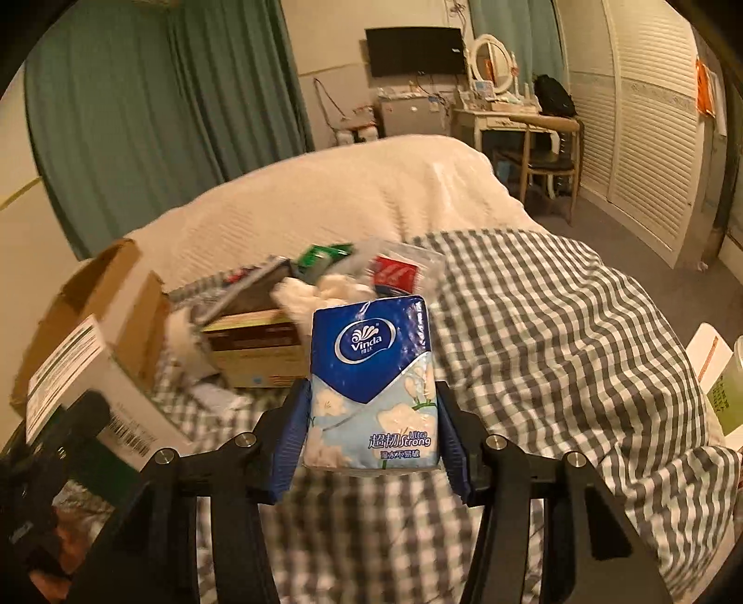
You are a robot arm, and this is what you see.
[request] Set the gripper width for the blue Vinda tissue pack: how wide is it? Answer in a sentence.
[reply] Width-wise, the blue Vinda tissue pack comes in at 4.6 cm.
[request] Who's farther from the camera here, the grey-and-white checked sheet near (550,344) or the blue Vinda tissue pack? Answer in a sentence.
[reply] Comparing the blue Vinda tissue pack and the grey-and-white checked sheet, the more distant object is the grey-and-white checked sheet.
